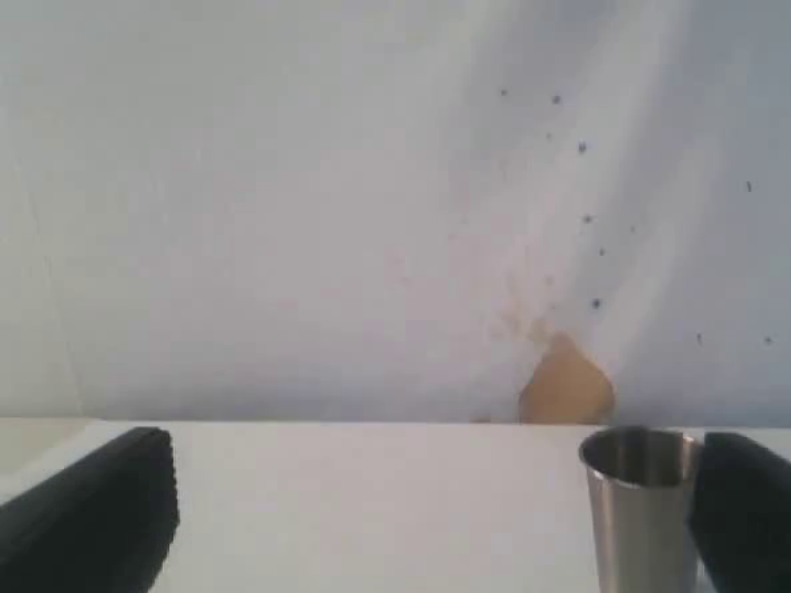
The steel tumbler at pixel (640,540), relative to the gripper: left side or right side?
Answer:
Right.
How far past the fingertips, in the pointing direction, is the steel tumbler at pixel (640,540)?
Answer:
241 mm.
How far is the steel tumbler at pixel (640,540) from the tool's pointing line, up or down, in the wrist camera image?
Answer:
Down: 228 mm.
